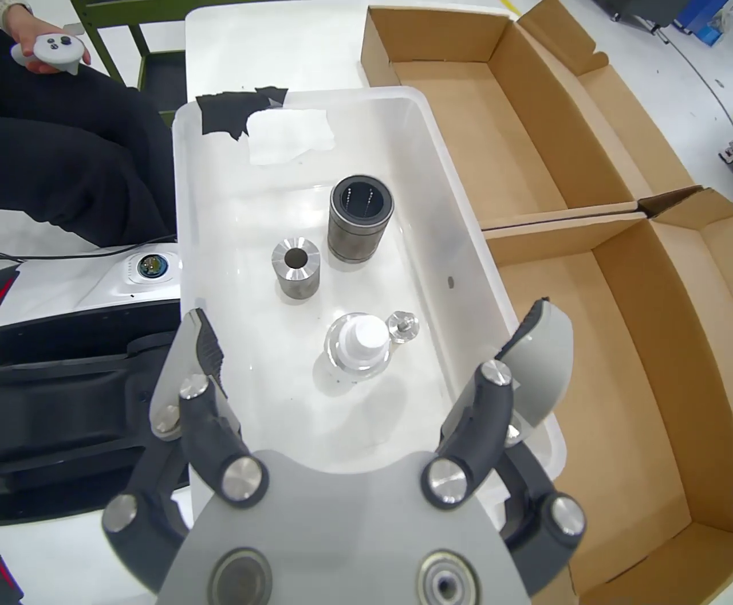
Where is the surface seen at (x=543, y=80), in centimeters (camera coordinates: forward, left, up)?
(32.4, -23.8, 26.7)

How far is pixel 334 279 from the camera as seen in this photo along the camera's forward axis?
0.877 ft

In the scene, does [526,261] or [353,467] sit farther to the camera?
[526,261]

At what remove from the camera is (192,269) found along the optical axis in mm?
160

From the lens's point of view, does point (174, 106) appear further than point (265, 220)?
Yes

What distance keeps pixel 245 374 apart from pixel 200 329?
0.147m

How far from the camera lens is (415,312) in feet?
0.871

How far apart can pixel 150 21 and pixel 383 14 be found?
0.727m

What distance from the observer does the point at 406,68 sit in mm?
375

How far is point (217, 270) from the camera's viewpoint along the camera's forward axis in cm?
25.3

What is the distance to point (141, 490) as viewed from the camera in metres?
0.068

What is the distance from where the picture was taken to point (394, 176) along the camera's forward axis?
29.2 cm

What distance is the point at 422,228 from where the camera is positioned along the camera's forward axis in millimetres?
252

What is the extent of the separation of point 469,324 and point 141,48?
143.2cm

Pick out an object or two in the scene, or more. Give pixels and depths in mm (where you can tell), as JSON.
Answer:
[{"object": "clear plastic tray", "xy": [486, 274]}, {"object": "small clear knob", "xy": [402, 325]}, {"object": "steel bushing", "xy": [295, 268], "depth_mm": 231}, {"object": "dark linear bearing", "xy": [359, 220], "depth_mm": 211}]

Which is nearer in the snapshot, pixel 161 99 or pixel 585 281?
pixel 585 281

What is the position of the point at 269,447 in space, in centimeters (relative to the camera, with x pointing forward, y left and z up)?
(21.7, 7.1, -12.7)

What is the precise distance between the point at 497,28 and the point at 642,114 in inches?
10.78
